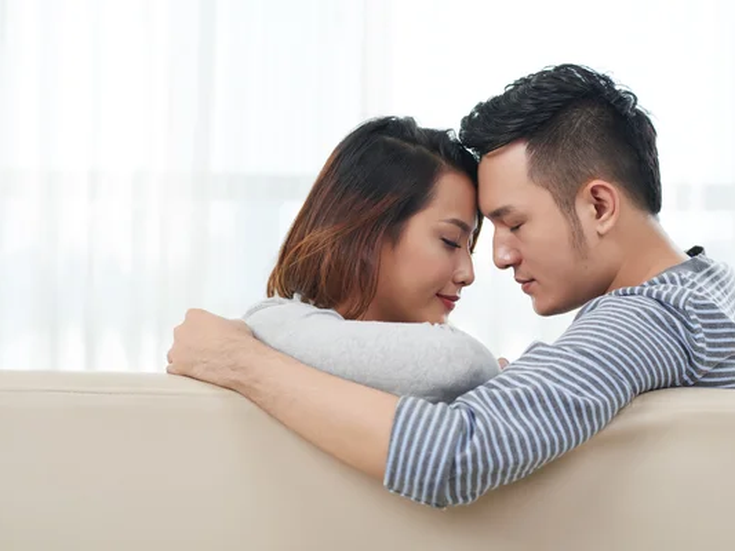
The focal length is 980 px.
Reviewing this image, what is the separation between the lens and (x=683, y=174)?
3.65m

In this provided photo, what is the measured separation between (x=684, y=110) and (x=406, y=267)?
7.79ft

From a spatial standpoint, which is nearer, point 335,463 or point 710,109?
point 335,463

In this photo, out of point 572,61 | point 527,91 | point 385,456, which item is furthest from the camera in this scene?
point 572,61

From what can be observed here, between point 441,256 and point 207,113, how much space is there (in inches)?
87.5

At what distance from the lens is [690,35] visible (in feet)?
12.0

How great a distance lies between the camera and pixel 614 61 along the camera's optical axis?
144 inches

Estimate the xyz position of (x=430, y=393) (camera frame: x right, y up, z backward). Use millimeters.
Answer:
(75, -139, -1160)

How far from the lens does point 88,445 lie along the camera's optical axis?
43.5 inches

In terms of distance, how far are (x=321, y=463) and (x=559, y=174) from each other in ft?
2.27

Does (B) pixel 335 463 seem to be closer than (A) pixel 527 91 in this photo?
Yes

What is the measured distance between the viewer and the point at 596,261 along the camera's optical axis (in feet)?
5.03

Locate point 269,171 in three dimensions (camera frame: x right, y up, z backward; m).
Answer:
(-0.37, 0.39, -3.70)

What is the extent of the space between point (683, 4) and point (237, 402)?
3104 millimetres

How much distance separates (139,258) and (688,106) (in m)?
2.13

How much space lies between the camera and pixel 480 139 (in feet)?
5.42

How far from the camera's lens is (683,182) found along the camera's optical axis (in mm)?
3644

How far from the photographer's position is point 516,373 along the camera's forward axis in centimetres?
109

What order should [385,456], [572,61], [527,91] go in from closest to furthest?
[385,456]
[527,91]
[572,61]

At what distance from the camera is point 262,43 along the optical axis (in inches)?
146

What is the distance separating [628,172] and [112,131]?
259 cm

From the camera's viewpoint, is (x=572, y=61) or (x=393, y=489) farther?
(x=572, y=61)

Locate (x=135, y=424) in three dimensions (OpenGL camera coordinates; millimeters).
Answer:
(-258, -167, -1101)
